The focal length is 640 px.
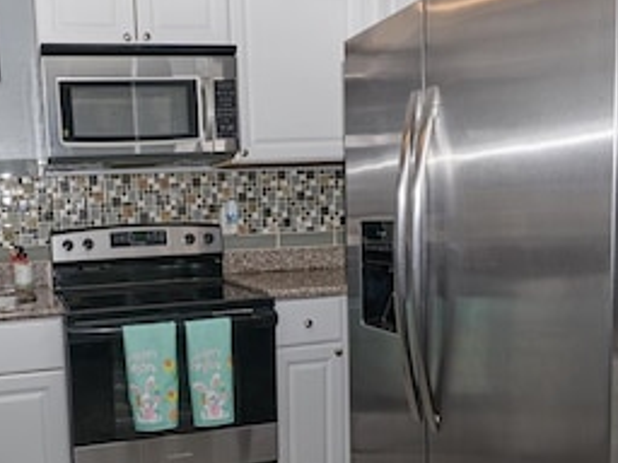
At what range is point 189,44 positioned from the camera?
2477 millimetres

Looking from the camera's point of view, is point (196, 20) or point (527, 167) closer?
point (527, 167)

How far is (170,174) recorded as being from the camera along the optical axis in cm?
279

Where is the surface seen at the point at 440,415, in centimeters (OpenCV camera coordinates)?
(31, 47, 173)

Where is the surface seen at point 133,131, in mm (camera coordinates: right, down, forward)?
(-667, -375, 2348)

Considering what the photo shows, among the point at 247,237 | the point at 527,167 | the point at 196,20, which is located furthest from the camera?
the point at 247,237

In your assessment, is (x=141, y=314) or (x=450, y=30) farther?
(x=141, y=314)

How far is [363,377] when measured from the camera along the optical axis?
2065 millimetres

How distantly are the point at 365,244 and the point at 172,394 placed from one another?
0.80m

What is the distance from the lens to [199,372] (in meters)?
2.14

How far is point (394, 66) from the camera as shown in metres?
1.83

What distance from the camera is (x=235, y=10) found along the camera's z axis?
258 cm

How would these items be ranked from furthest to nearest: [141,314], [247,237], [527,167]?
1. [247,237]
2. [141,314]
3. [527,167]

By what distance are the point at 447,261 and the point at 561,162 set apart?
0.36 m

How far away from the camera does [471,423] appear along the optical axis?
164 centimetres

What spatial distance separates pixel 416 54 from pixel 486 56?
9.4 inches

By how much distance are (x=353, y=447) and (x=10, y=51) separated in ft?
6.62

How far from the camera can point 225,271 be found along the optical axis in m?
2.92

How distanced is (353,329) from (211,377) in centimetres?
50

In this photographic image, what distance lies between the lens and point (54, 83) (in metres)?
2.23

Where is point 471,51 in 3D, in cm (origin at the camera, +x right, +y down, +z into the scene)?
(33, -40, 158)

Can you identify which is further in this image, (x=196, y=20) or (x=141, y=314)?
(x=196, y=20)

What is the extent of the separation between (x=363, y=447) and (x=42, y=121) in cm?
168
